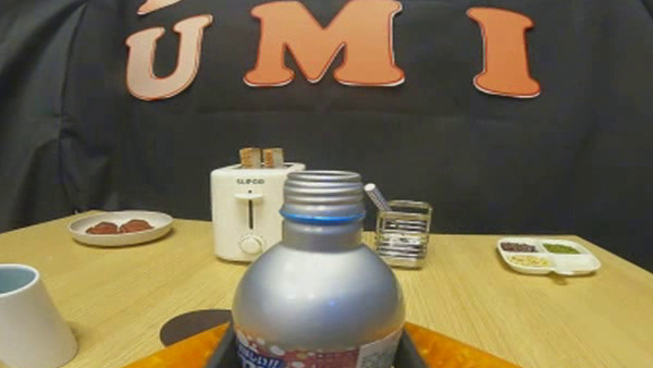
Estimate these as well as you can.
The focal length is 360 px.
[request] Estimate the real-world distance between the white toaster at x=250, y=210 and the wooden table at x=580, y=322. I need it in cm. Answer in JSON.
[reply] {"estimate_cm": 50.2}
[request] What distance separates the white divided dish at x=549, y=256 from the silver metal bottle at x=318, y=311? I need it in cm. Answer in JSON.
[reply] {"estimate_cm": 56.5}
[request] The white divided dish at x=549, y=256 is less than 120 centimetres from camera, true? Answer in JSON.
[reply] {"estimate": true}
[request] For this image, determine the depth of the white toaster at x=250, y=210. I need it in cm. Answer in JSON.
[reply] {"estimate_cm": 54.6}
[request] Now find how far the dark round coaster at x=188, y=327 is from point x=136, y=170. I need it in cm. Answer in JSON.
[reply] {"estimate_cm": 79.5}
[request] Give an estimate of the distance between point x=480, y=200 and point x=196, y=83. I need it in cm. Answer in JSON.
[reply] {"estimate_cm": 80.8}
